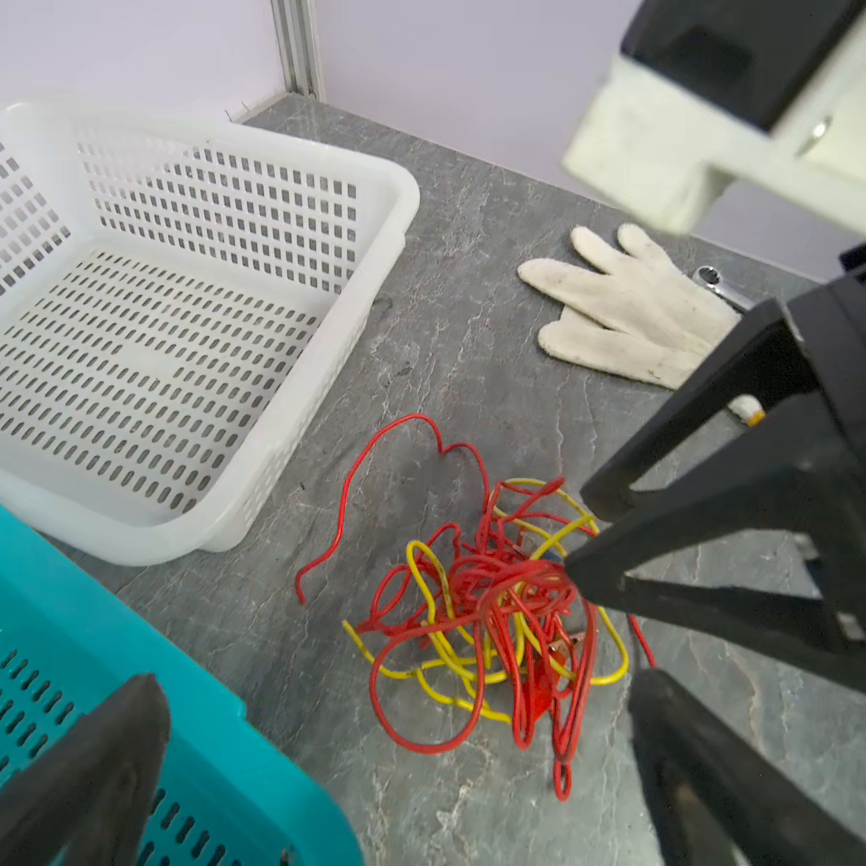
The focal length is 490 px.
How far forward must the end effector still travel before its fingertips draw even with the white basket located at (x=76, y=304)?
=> 33.4 cm
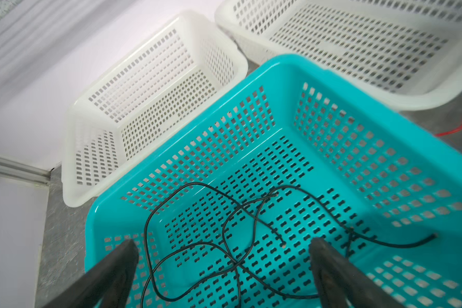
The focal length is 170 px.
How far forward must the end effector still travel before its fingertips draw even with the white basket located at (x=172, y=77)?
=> 41.0 cm
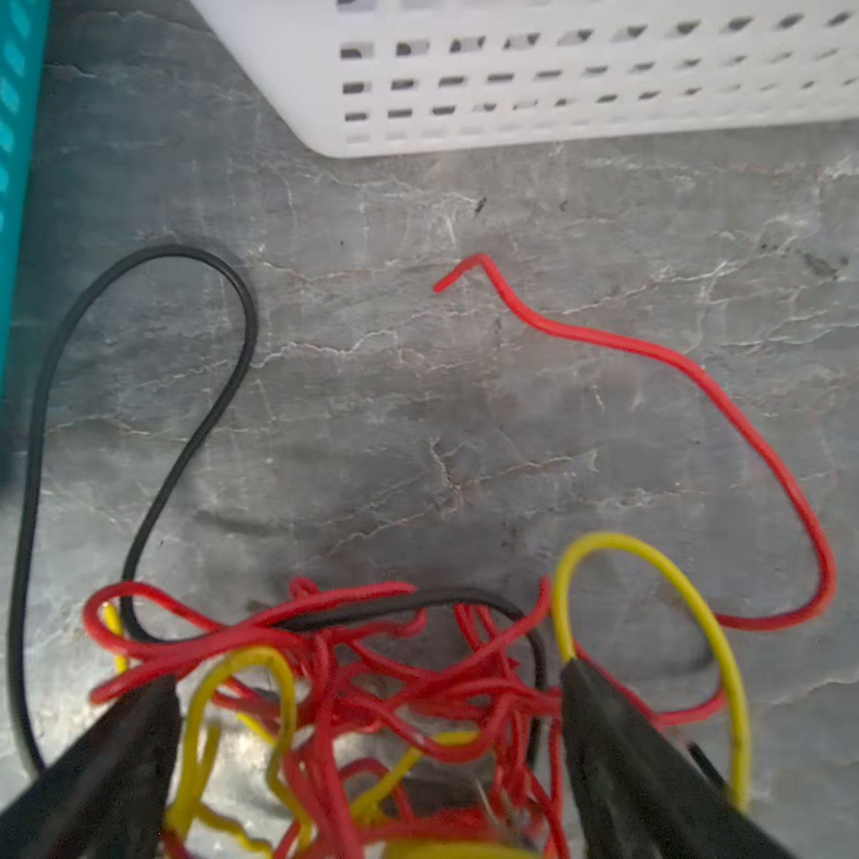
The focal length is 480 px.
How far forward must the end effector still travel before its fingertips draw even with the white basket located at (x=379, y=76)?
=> 5.8 cm
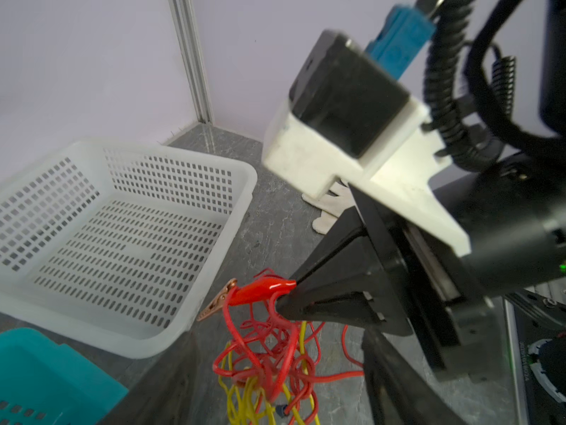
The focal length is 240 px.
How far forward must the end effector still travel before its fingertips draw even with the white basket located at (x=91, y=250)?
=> 25.9 cm
